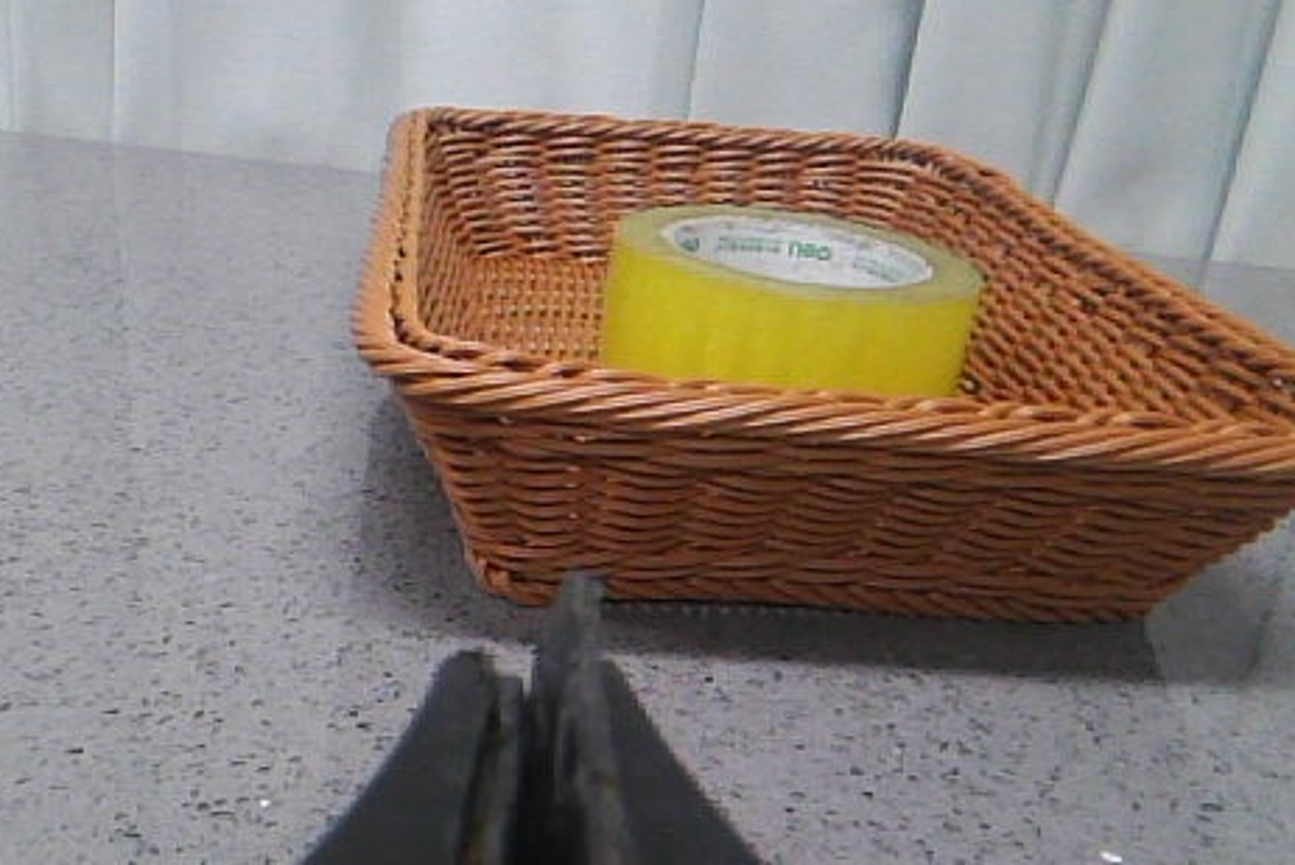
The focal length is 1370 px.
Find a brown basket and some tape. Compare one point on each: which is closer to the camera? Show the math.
Brown basket: at (1134, 429), depth ~ 29.2 cm
Tape: at (723, 295), depth ~ 37.8 cm
Comparison: 29.2 < 37.8
Closer to the camera: brown basket
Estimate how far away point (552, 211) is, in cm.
58.5
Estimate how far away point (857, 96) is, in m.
0.75
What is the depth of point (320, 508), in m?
0.37
